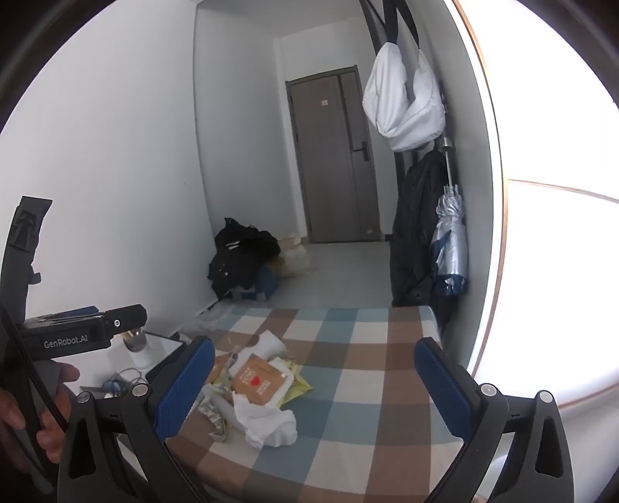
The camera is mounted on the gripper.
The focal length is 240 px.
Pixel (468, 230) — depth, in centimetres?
40.4 cm.
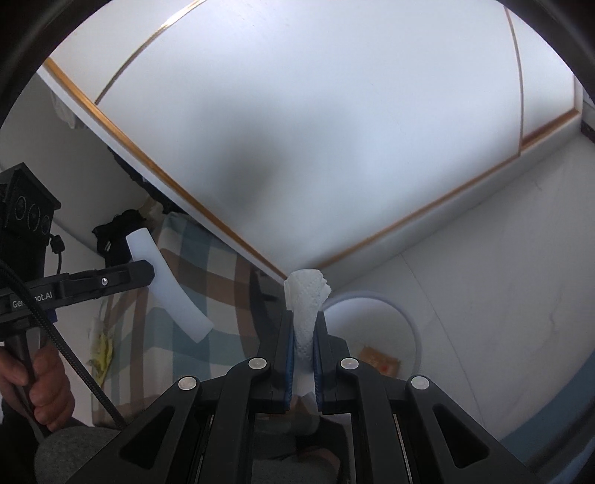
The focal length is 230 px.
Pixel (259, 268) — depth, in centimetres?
47.9 cm.
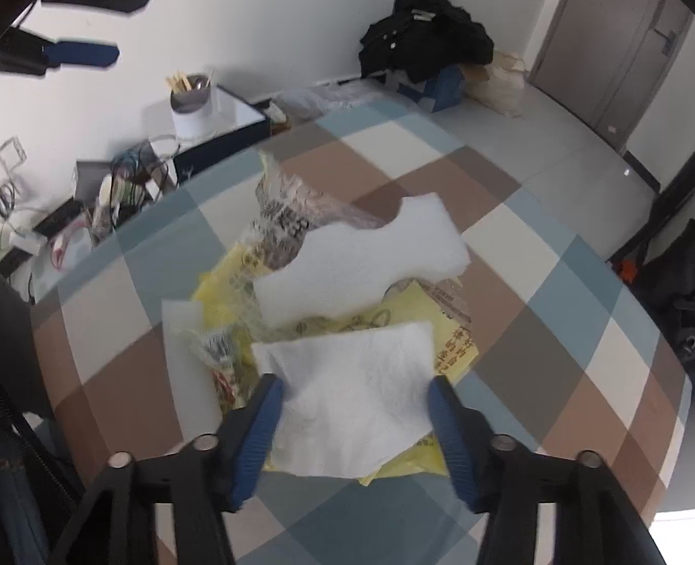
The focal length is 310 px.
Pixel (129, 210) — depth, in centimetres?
58.9 cm.
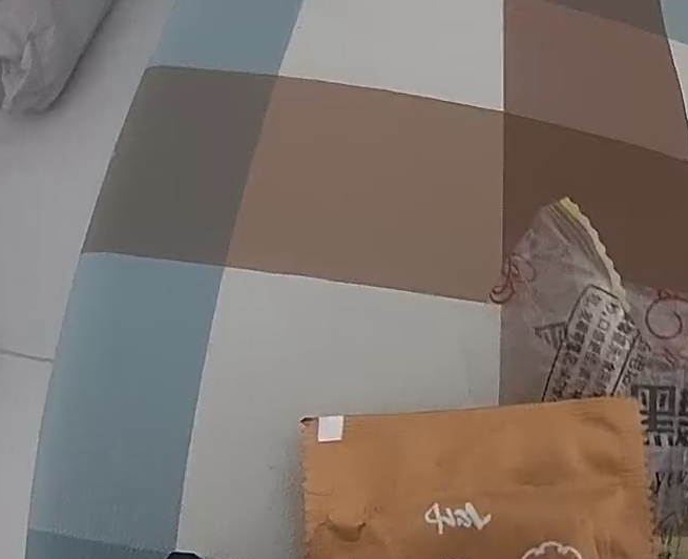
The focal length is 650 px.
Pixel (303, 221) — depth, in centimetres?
15.2 cm.
